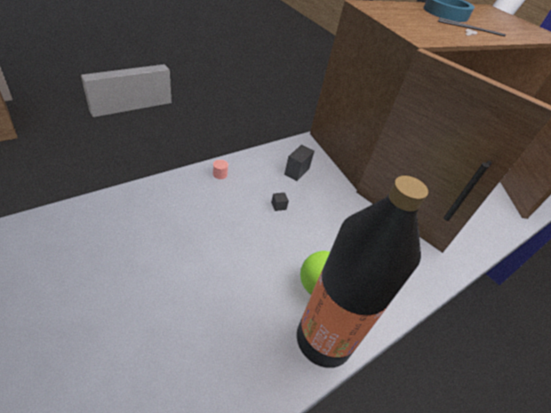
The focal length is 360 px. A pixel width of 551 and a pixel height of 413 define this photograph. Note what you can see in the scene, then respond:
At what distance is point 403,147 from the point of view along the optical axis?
66.1 cm

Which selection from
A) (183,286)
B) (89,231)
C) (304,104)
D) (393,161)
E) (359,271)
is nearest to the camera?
(359,271)

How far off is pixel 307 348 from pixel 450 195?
1.217ft

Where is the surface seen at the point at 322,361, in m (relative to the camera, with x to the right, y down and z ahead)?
(0.065, 0.217, 0.495)

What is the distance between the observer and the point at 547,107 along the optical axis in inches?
19.12

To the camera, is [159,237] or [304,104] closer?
[159,237]

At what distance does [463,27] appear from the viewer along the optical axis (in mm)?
701

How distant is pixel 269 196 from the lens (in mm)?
740

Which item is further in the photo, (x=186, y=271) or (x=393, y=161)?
(x=393, y=161)

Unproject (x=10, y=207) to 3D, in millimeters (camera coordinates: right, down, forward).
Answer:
(-1267, 4, 1687)

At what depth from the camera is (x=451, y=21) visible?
70.8 cm

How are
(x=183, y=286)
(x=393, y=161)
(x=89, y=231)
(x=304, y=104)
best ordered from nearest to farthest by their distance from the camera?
(x=183, y=286) → (x=89, y=231) → (x=393, y=161) → (x=304, y=104)

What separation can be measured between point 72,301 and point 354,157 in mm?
593

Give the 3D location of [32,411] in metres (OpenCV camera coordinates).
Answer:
(-0.287, 0.242, 0.416)

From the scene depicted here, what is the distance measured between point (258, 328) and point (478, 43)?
24.54 inches

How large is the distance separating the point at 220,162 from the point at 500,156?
50.3cm

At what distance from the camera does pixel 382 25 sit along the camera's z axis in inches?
25.01

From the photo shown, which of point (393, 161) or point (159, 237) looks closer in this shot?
point (159, 237)

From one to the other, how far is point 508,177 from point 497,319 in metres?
1.10

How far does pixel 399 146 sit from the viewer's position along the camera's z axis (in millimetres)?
664

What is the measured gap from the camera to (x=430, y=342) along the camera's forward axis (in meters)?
1.53

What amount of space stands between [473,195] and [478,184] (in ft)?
0.08

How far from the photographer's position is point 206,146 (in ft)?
7.39
